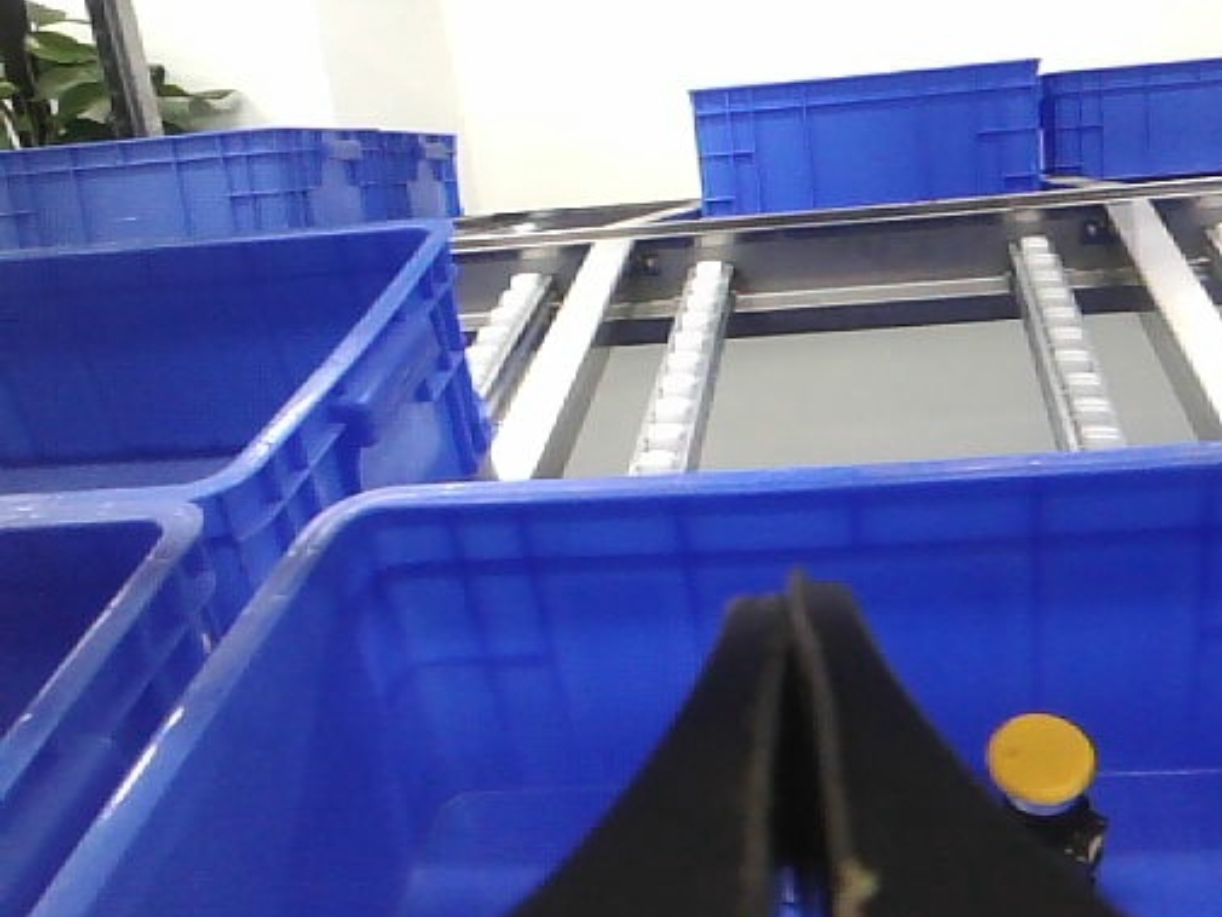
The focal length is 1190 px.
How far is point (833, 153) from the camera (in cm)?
151.6
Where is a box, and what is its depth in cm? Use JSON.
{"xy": [848, 482], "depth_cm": 46.2}
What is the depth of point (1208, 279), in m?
1.076
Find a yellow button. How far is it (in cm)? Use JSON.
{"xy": [1044, 758], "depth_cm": 43.6}
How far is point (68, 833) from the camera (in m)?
0.387
